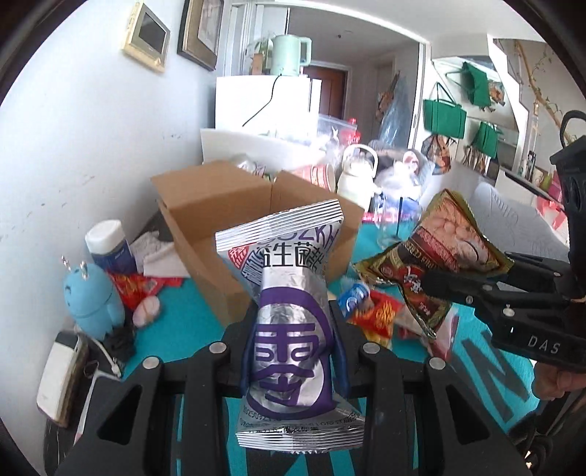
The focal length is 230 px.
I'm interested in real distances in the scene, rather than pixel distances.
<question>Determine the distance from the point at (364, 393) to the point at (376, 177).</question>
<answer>73cm</answer>
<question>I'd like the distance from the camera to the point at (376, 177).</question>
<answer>68cm</answer>
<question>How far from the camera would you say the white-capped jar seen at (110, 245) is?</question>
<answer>28cm</answer>
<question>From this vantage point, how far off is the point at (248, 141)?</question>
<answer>55cm</answer>
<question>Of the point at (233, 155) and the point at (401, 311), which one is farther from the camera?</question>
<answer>the point at (233, 155)</answer>
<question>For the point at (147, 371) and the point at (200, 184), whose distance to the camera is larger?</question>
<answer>the point at (200, 184)</answer>
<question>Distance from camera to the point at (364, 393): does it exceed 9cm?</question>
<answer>no</answer>
